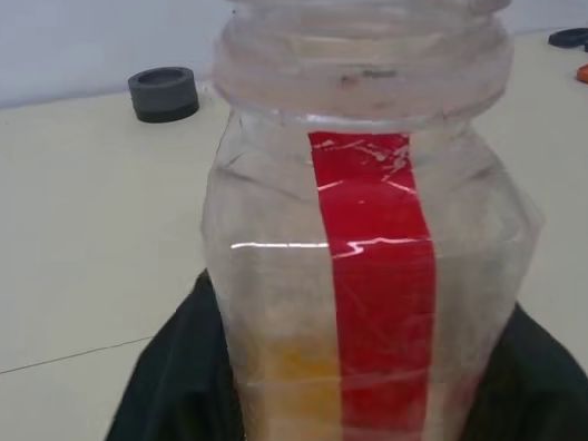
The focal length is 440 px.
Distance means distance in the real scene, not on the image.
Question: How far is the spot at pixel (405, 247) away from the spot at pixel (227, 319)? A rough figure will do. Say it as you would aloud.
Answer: One inch

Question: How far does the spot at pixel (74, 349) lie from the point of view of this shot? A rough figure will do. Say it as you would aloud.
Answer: Eight inches

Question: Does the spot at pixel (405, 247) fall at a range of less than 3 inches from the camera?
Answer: Yes

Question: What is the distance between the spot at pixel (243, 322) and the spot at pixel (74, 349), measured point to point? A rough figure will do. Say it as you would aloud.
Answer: Seven inches

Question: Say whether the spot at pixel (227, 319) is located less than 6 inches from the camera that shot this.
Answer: Yes

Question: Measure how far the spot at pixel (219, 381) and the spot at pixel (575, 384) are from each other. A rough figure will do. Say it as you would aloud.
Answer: Two inches

